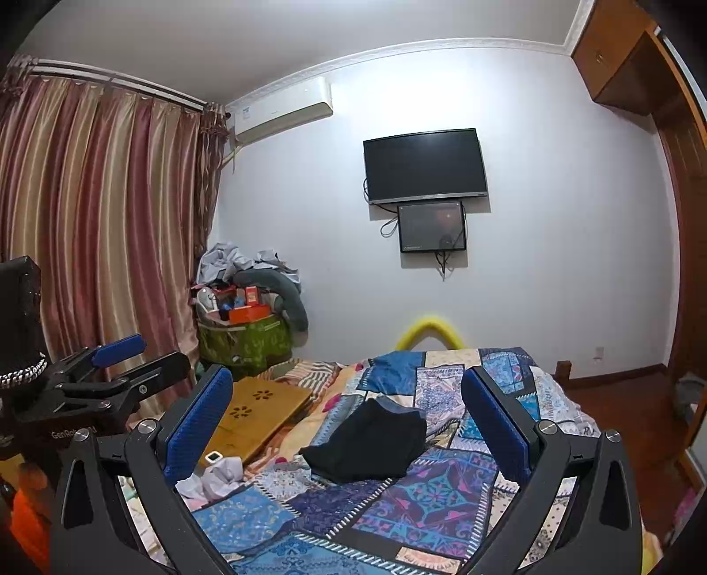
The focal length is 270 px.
Give the pixel coordinates of a wooden lap table. Don't guess: give "absent" if it isn't shown.

[256, 416]

Let me know the depth of the point at [233, 279]. I need it in cm.

188 centimeters

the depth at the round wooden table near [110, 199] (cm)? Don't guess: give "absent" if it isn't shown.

absent

Give a pixel on a full green hamper, and its distance along the optical axis in cm. Don't guess: give "absent" if it isn't shown.

[243, 336], 161 centimeters

Which of these two is further from the camera: the point at [466, 261], the point at [331, 387]?

The point at [466, 261]

